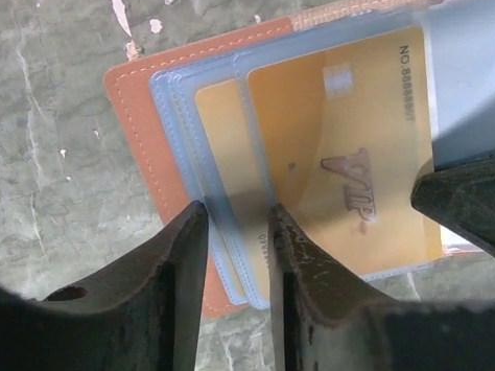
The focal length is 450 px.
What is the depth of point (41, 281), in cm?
16.9
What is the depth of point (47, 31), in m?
0.132
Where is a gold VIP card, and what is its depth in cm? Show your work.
Position in the image: (338, 98)
Edge pixels: (225, 190), (430, 142)
Apparent size = √((430 - 225)² + (190 - 142)²) = 211 px
True size ≈ 7.2 cm
Depth = focal length · true size / apparent size = 450 · 7.2 / 211 = 15.4 cm
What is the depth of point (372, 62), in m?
0.141
